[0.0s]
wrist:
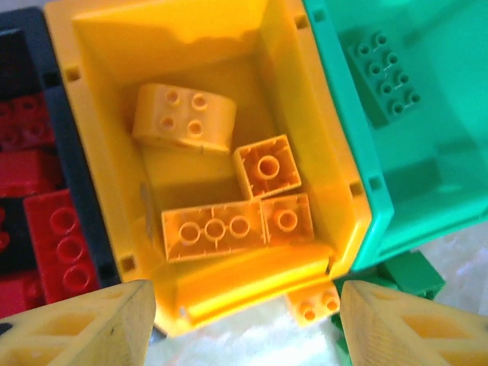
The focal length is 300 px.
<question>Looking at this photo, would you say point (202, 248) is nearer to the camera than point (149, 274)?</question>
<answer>No.</answer>
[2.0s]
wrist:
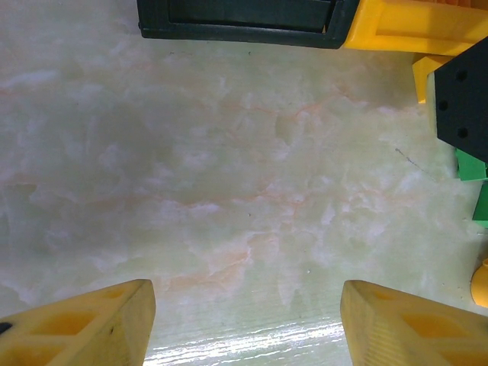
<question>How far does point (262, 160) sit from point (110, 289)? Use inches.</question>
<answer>5.2 inches.</answer>
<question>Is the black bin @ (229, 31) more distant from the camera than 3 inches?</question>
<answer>Yes.</answer>
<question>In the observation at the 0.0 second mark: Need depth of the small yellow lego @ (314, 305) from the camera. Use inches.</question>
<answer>7.6 inches.</answer>
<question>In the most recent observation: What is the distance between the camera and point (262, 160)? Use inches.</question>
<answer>7.7 inches.</answer>
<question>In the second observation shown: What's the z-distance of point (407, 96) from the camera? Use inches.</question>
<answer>9.0 inches.</answer>
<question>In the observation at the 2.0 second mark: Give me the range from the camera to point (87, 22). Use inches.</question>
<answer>7.1 inches.</answer>
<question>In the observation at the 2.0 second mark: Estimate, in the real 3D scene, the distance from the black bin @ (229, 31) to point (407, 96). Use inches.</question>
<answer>5.8 inches.</answer>
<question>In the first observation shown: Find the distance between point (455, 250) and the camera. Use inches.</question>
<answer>9.5 inches.</answer>
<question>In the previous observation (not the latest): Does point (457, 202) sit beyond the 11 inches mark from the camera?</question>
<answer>No.</answer>
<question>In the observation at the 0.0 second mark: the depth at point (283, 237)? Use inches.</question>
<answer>7.8 inches.</answer>
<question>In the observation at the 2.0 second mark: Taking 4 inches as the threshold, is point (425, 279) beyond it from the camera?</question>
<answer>Yes.</answer>
